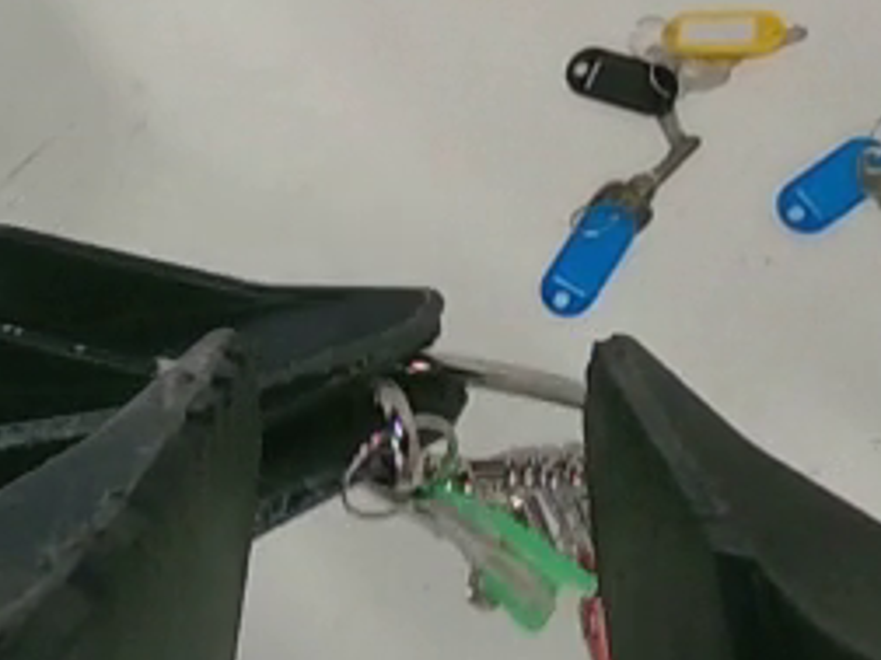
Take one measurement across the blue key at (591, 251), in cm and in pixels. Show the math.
True span ≈ 4.8 cm
Edges: (555, 313), (618, 208)
Span in the image = sqrt((618 - 555)^2 + (313 - 208)^2) = 122 px
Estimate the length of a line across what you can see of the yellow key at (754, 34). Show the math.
True span ≈ 5.7 cm
Edges: (662, 34), (805, 34)
Span in the image = 805 - 662 = 143 px
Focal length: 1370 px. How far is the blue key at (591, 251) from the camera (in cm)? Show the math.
Depth = focal length * true span / span in the image = 1370 * 4.8 / 122 = 53.9 cm
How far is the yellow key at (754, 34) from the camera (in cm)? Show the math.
Depth = focal length * true span / span in the image = 1370 * 5.7 / 143 = 54.6 cm
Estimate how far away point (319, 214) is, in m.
0.57
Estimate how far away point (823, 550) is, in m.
0.09
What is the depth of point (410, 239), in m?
0.56
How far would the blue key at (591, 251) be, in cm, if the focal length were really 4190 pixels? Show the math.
Depth = focal length * true span / span in the image = 4190 * 4.8 / 122 = 164.9 cm
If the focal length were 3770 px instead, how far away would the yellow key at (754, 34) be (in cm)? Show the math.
Depth = focal length * true span / span in the image = 3770 * 5.7 / 143 = 150.3 cm
